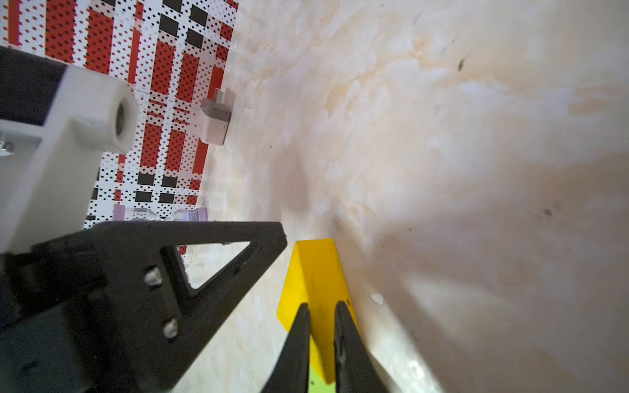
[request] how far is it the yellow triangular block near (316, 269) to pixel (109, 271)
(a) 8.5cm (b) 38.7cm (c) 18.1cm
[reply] (a)
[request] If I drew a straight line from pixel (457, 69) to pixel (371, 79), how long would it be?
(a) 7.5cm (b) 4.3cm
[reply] (b)
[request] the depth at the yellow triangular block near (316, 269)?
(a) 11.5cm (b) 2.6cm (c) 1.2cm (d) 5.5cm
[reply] (a)
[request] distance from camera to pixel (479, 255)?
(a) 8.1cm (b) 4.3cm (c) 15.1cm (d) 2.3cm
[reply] (a)
